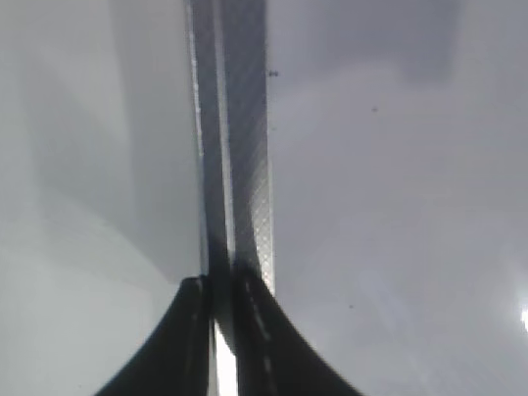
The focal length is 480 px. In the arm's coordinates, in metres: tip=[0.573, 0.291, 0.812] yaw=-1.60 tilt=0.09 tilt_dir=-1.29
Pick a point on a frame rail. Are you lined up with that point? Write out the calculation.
Frame rail: pixel (234, 115)
Going straight down, the gripper lands at: (217, 279)
Error right in the image ~ 0.004 m
Error up in the image ~ 0.046 m
Image right, in the arm's axes = (cos(yaw), sin(yaw)) = (cos(-1.60), sin(-1.60)) = (-0.029, -1.000)
Image up, in the arm's axes = (-sin(yaw), cos(yaw)) = (1.000, -0.029)
Move = error right * image right + error up * image up = 0.004 * (-0.029, -1.000) + 0.046 * (1.000, -0.029) = (0.046, -0.005) m
Goal = tip + move = (0.573, 0.291) + (0.046, -0.005) = (0.619, 0.286) m
Distance to move = sqrt(0.046**2 + (-0.005)**2) = 0.046 m
Lined up (within 0.02 m)? 0.046 >= 0.02, so no
